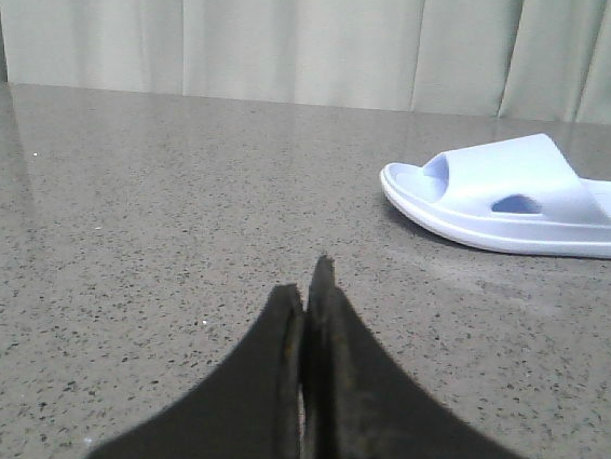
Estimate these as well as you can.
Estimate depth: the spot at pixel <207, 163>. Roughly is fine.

The spot at pixel <207, 163> sits 0.48 meters from the camera.

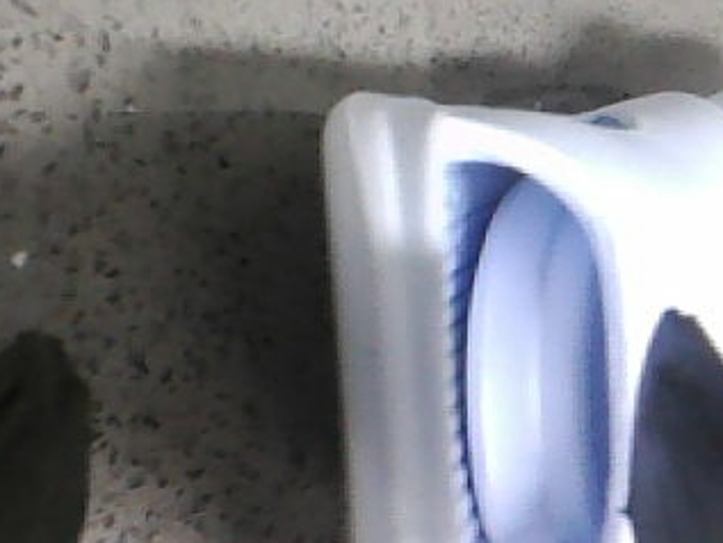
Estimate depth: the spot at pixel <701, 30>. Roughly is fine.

The spot at pixel <701, 30> sits 0.36 meters from the camera.

